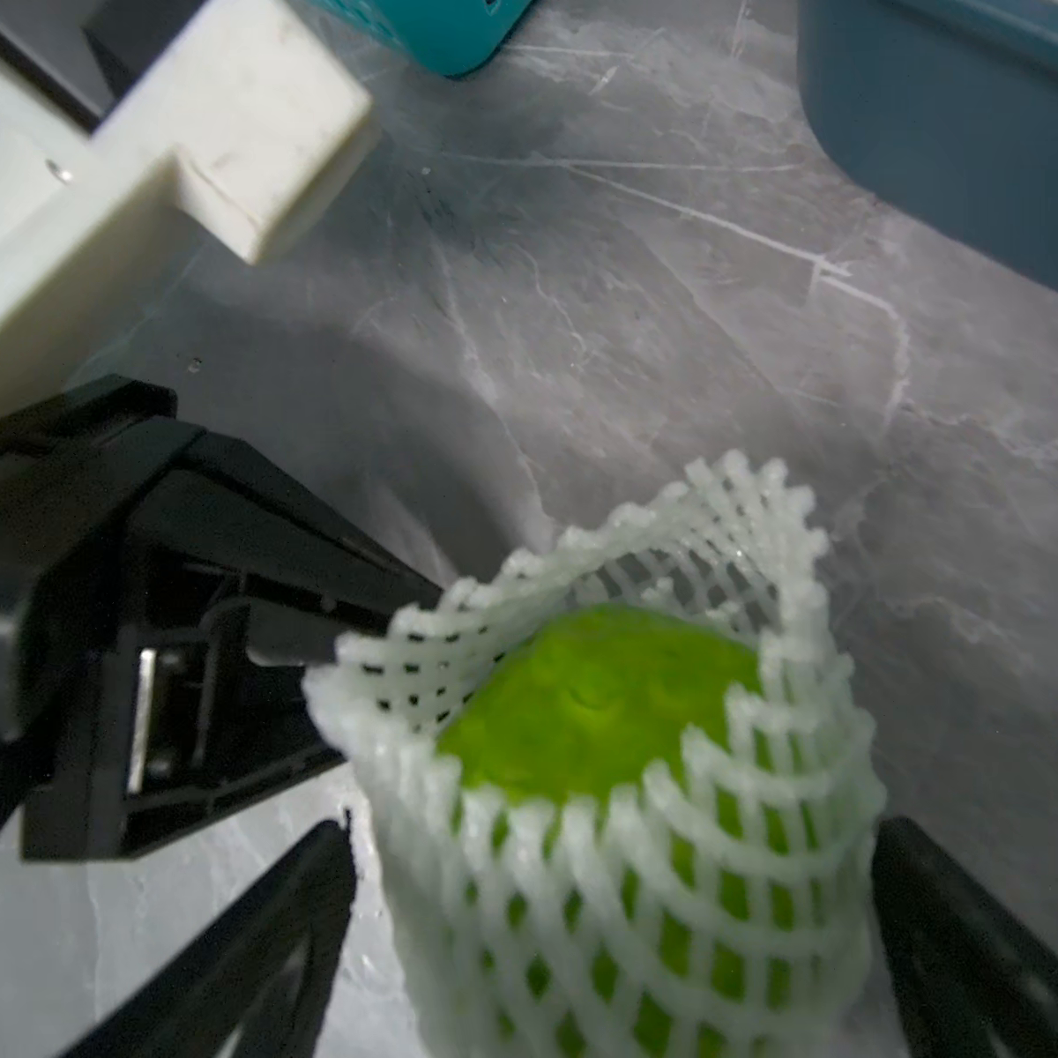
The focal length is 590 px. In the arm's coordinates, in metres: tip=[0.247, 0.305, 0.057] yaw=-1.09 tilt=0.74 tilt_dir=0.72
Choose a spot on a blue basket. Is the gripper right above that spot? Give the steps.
Blue basket: pixel (448, 34)
Where the gripper would land: (599, 853)
Error right in the picture ~ -0.052 m
Error up in the picture ~ 0.196 m
Picture right, in the arm's axes = (cos(yaw), sin(yaw)) = (cos(-1.09), sin(-1.09)) = (0.462, -0.887)
Picture up, in the arm's axes = (-sin(yaw), cos(yaw)) = (0.887, 0.462)
Move = error right * picture right + error up * picture up = -0.052 * (0.462, -0.887) + 0.196 * (0.887, 0.462) = (0.150, 0.137) m
Target = tip + move = (0.247, 0.305) + (0.150, 0.137) = (0.397, 0.442) m
Distance to move = sqrt(0.150**2 + 0.137**2) = 0.203 m
Lined up (within 0.02 m)? 0.203 >= 0.02, so no
